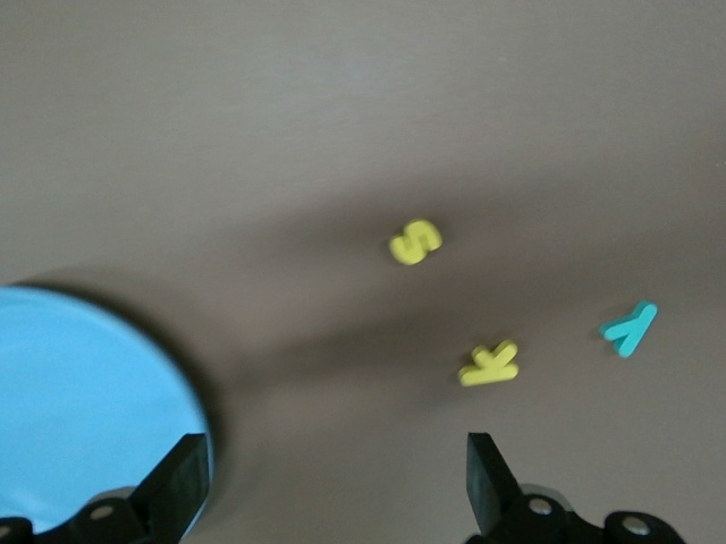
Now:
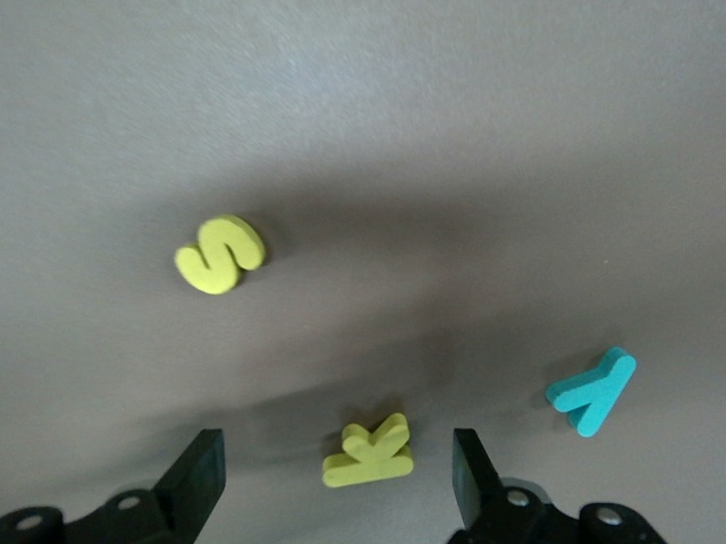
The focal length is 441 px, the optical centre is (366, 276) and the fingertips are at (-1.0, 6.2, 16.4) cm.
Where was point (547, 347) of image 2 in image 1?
[601, 299]
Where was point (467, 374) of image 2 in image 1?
[552, 314]
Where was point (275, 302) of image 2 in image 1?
[442, 269]
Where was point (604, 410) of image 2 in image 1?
[636, 340]
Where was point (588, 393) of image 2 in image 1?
[626, 328]
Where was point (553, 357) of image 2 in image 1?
[604, 305]
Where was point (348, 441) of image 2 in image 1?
[477, 356]
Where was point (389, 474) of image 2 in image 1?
[502, 377]
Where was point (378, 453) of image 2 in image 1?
[495, 364]
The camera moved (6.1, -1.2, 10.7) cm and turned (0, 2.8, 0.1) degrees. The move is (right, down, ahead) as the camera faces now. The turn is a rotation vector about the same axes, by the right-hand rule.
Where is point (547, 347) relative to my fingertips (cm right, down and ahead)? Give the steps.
Match in image 1: (601, 299)
Lens distortion: small
With the camera's turn undone = (601, 299) rotated by (0, -2.8, -0.1) degrees = (574, 298)
Disparity in y = 298 - 347 = -49 px
Pixels from centre = 298 - 276 = 22 px
Depth = (focal length * move down - pixels from centre * move ahead) / disparity = (441 * (-1.2) - 22 * 10.7) / (-49) = (-529.2 - 235.4) / (-49) = -764.6 / (-49) = 15.6 cm
Right of the camera = (x - centre x) * depth / focal length = (547 - 366) * 15.6 / 441 = 6.4 cm
Down from the camera = (y - centre y) * depth / focal length = (347 - 276) * 15.6 / 441 = 2.5 cm
Offset = (right, down, depth) - fingertips = (6.4, 2.5, 15.6) - (-1.0, 6.2, 16.4) = (7.4, -3.7, -0.8) cm
Would closing now pinch that exact spot? no
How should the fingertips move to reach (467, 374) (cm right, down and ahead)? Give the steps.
Match in image 1: (552, 314)
Lens distortion: small
With the camera's turn undone = (552, 314) rotated by (0, -2.8, -0.1) degrees = (527, 313)
Disparity in y = 313 - 374 = -61 px
Pixels from centre = 313 - 276 = 37 px
Depth = (focal length * move down - pixels from centre * move ahead) / disparity = (441 * (-1.2) - 37 * 10.7) / (-61) = (-529.2 - 395.9) / (-61) = -925.1 / (-61) = 15.2 cm
Right of the camera = (x - centre x) * depth / focal length = (467 - 366) * 15.2 / 441 = 3.5 cm
Down from the camera = (y - centre y) * depth / focal length = (374 - 276) * 15.2 / 441 = 3.4 cm
Offset = (right, down, depth) - fingertips = (3.5, 3.4, 15.2) - (-1.0, 6.2, 16.4) = (4.5, -2.8, -1.2) cm
Would closing now pinch that exact spot? no
